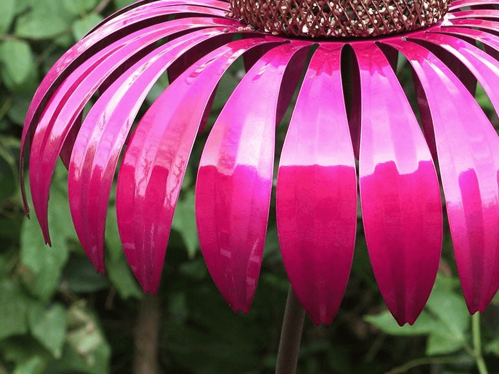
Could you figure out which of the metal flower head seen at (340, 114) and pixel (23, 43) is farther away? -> pixel (23, 43)
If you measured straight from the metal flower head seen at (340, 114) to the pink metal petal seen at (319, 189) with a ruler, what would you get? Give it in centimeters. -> about 5.3cm
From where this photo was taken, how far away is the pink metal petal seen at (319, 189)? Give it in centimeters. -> about 73.9cm
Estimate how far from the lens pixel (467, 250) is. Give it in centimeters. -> about 74.7cm
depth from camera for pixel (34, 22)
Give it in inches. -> about 54.5in
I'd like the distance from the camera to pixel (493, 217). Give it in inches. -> about 29.5in
